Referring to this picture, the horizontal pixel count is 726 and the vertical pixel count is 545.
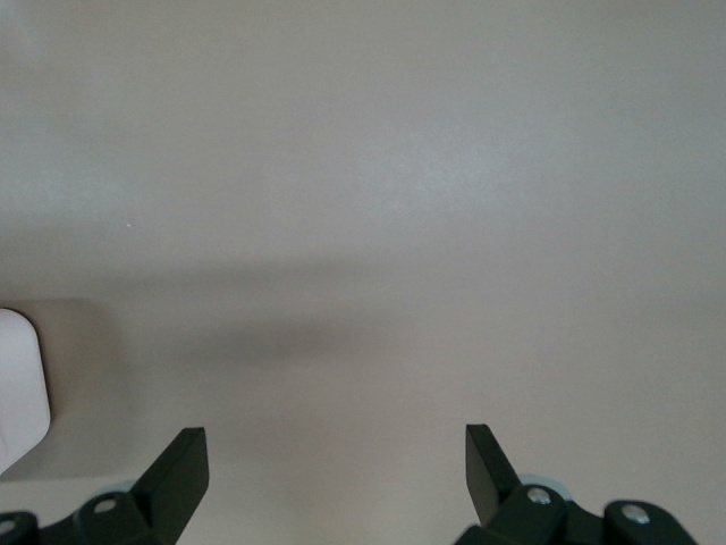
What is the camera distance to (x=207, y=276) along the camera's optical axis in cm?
57.0

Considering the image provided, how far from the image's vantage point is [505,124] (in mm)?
538

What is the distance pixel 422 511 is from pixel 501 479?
0.57 meters

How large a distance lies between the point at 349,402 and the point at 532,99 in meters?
0.45

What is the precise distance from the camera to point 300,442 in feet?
1.97

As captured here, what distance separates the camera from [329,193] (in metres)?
0.55

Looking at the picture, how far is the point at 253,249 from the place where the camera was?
0.56 m

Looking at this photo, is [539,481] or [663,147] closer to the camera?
[663,147]

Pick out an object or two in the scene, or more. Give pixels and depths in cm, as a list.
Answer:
- box (19, 387): 53.3 cm

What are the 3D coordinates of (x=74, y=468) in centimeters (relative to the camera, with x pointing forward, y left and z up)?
(61.0, 40.9, -27.2)

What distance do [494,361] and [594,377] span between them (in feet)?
0.45

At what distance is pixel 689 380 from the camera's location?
1.897 ft

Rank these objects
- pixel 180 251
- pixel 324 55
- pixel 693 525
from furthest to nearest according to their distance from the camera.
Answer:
pixel 693 525
pixel 180 251
pixel 324 55

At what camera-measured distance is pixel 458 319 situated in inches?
22.54

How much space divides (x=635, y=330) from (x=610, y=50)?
0.35 meters

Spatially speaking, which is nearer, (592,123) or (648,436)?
(592,123)

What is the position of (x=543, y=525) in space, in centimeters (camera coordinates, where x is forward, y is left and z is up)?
(9.4, -3.9, -5.4)

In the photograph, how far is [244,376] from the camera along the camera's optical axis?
58.8cm
